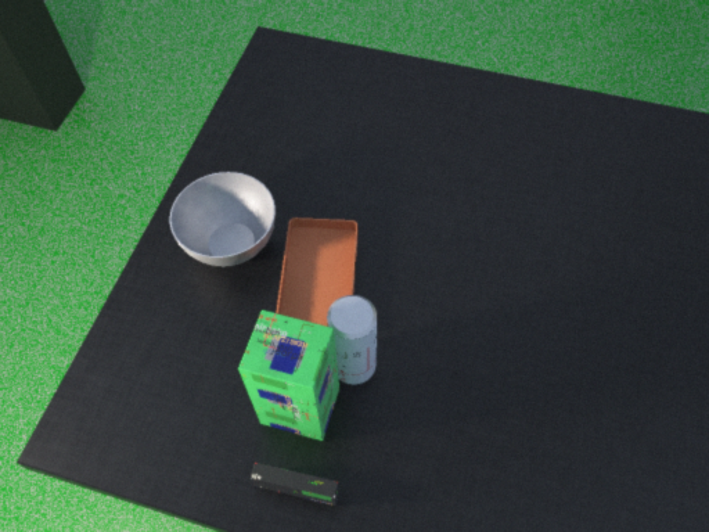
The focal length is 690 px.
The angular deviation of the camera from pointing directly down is 31 deg.
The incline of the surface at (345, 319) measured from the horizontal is 0 deg.
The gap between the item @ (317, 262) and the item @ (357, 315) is 0.3 in.
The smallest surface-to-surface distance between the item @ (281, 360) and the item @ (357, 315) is 0.3 in.
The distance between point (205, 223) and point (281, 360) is 13.2 in.
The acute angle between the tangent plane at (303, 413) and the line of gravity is 0 deg.
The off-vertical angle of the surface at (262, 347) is 90 deg.
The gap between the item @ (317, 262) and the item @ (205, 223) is 0.9 in.
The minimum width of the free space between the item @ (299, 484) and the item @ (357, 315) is 4.8 in.
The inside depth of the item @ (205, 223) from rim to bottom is 2.6 in.
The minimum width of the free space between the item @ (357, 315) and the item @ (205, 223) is 6.0 in.
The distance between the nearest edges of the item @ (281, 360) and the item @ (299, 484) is 1.9 in.
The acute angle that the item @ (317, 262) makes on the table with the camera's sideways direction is 86 deg.
